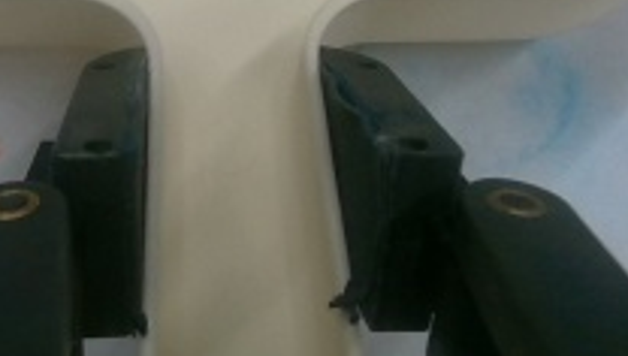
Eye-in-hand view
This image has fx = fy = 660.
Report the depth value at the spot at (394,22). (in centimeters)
11.0
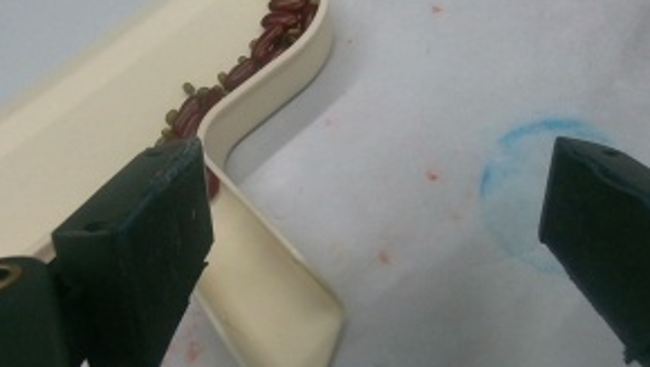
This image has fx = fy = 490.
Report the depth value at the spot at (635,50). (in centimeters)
14.8
